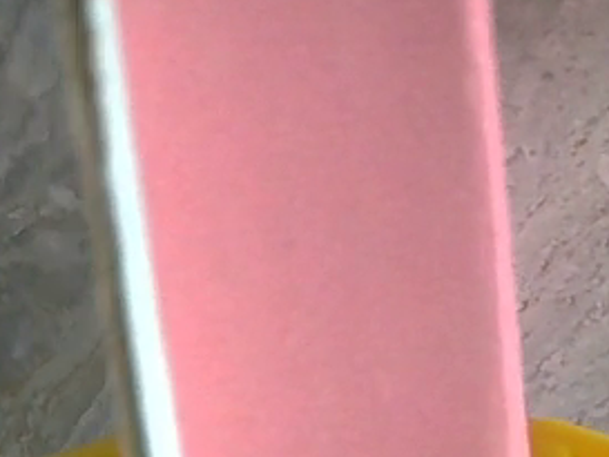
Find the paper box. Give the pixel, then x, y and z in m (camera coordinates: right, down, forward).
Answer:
[297,96], at (0.000, -0.009, 0.058)

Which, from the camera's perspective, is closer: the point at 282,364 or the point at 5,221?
the point at 282,364

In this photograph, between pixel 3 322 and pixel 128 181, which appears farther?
pixel 3 322

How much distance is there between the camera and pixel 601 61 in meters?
0.183

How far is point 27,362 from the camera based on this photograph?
241mm

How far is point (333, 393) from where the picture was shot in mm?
63

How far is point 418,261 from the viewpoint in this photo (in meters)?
0.062

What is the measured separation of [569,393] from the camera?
0.203 metres

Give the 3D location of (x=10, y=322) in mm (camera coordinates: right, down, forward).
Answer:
(-79, 25, 239)

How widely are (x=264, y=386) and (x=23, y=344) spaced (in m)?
0.193

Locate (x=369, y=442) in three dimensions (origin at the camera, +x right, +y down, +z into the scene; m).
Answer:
(0.005, 0.015, 0.064)

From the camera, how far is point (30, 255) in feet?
0.764

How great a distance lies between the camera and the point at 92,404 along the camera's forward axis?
0.238 metres

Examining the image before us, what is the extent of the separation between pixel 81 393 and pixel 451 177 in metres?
0.196

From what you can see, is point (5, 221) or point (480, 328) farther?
point (5, 221)

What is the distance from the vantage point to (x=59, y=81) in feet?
0.717

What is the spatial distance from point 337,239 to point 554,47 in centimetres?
14.0

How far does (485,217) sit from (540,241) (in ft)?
0.461
